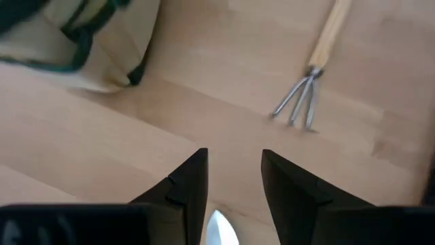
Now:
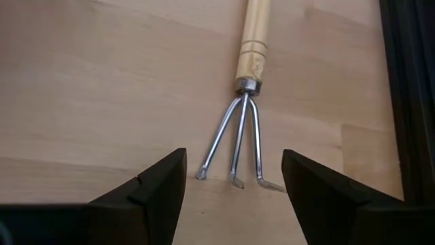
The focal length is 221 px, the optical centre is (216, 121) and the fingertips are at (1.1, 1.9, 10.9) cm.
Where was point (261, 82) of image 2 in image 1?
[323, 70]
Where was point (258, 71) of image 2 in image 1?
[323, 63]
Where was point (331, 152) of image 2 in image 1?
[369, 129]
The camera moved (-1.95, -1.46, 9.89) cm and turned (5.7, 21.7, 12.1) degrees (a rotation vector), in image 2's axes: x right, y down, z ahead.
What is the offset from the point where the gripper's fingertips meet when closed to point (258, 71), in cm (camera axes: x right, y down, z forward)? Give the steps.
Same point in image 1: (323, 63)
Lens distortion: small
With the camera's turn undone = (323, 63) rotated by (-5.7, -21.7, -12.1) degrees = (221, 80)
Shift in x = 221 - 258 = -37 px
Pixels from centre = 221 - 216 = 5 px
Depth = (focal length * move right - pixels from centre * move ahead) / shift = (221 * (-1.95) - 5 * 9.89) / (-37) = (-430.95 - 49.45) / (-37) = -480.4 / (-37) = 13.0 cm
Right of the camera = (x - centre x) * depth / focal length = (258 - 216) * 13.0 / 221 = 2.5 cm
Down from the camera = (y - centre y) * depth / focal length = (71 - 121) * 13.0 / 221 = -2.9 cm
Offset = (right, down, depth) - fingertips = (2.5, -2.9, 13.0) - (1.1, 1.9, 10.9) = (1.4, -4.8, 2.1) cm
Between the fingers? no
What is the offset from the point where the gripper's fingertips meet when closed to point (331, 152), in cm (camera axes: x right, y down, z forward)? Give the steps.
Same point in image 1: (369, 129)
Lens distortion: small
With the camera's turn undone = (369, 129) rotated by (-5.7, -21.7, -12.1) degrees = (268, 129)
Shift in x = 268 - 331 = -63 px
Pixels from centre = 268 - 216 = 52 px
Depth = (focal length * move right - pixels from centre * move ahead) / shift = (221 * (-1.95) - 52 * 9.89) / (-63) = (-430.95 - 514.28) / (-63) = -945.23 / (-63) = 15.0 cm
Right of the camera = (x - centre x) * depth / focal length = (331 - 216) * 15.0 / 221 = 7.8 cm
Down from the camera = (y - centre y) * depth / focal length = (152 - 121) * 15.0 / 221 = 2.1 cm
Offset = (right, down, depth) - fingertips = (7.8, 2.1, 15.0) - (1.1, 1.9, 10.9) = (6.7, 0.2, 4.1) cm
Between the fingers? no
